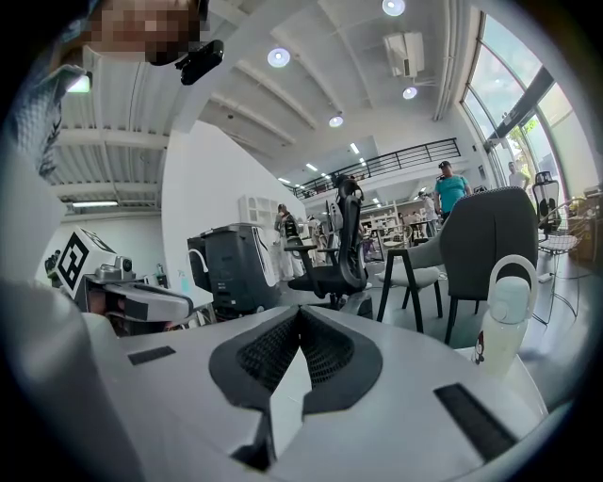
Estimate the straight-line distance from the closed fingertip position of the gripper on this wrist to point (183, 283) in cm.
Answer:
151.1

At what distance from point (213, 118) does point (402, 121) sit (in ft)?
23.248

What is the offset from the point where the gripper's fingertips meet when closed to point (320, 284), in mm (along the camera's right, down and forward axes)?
(138, 277, 874)

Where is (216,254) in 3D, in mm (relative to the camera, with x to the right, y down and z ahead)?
(-913, 175, 1383)

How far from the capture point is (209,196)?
2138 millimetres

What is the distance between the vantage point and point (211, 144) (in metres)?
2.310

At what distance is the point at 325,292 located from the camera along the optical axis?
3.215ft

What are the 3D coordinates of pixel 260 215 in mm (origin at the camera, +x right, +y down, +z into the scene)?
(-935, -518, 3113)

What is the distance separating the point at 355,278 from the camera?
3.014 feet

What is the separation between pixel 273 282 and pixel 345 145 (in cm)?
606.2

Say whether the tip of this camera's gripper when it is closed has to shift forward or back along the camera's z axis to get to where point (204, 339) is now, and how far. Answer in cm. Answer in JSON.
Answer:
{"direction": "back", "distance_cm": 4.9}

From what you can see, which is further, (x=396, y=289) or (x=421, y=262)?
(x=396, y=289)

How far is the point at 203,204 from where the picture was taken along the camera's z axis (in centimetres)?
201.0

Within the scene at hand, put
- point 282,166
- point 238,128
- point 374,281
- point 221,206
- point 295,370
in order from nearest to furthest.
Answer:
point 295,370
point 374,281
point 221,206
point 238,128
point 282,166

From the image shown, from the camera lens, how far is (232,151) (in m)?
2.797

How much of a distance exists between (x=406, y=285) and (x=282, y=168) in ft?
23.097

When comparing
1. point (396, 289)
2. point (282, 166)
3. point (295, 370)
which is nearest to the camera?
point (295, 370)

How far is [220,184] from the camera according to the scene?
238.1 centimetres

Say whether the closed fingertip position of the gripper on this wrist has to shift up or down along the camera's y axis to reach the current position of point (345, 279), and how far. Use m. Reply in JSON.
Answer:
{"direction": "down", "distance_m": 0.212}

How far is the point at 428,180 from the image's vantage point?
4.081m

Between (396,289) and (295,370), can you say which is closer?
(295,370)

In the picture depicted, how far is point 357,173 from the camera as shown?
5.450 m

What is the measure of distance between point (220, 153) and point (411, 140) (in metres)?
6.240

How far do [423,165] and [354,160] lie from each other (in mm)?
2811

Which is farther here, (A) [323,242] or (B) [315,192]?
(B) [315,192]

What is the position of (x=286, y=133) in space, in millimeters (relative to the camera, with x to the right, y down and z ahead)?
(-690, -4719, 5567)

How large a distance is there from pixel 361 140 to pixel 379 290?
634.0 centimetres
